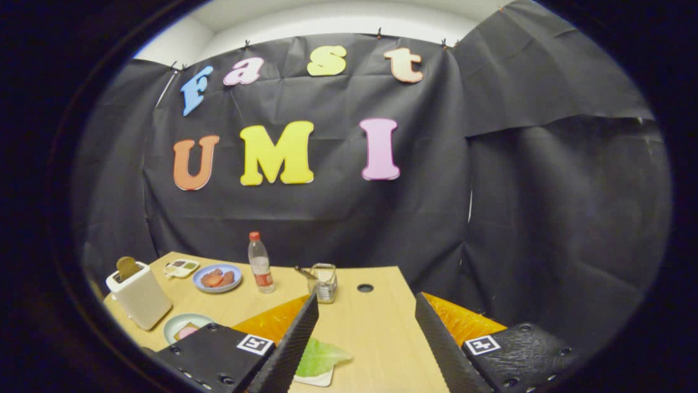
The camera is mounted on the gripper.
From the look of it, the light wooden desk @ (371, 340) is 0.341m from the camera.
From the look of it, the blue round plate @ (217, 279) is 0.551m from the camera.
From the look of it, the red cap @ (254, 236) is 0.556m from the camera.
From the look of it, pixel (421, 147) is 0.856m from the camera.
From the look of it, pixel (339, 169) is 0.877m from the camera.
From the look of it, pixel (310, 95) is 0.850m from the camera.
Measured in 3D, the distance from the red cap @ (254, 236) to the blue round plate @ (217, 279) is 0.275m.
Along the camera's viewing axis, pixel (392, 235) is 0.905m out.
